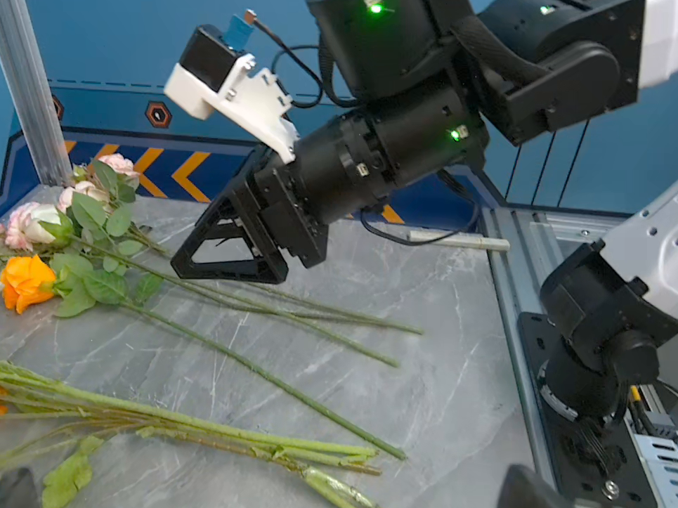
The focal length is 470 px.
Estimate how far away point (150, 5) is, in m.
0.675
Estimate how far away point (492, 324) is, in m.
0.537
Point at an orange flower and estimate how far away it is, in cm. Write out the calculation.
Position in the image: (27, 274)
Endpoints: (14, 257), (37, 302)
Span in the image = √((37 - 14)² + (302 - 257)²) = 51 px
True span ≈ 5.7 cm
Distance = focal length × true span / span in the image = 470 × 5.7 / 51 = 52.5 cm
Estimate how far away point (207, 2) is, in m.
0.654
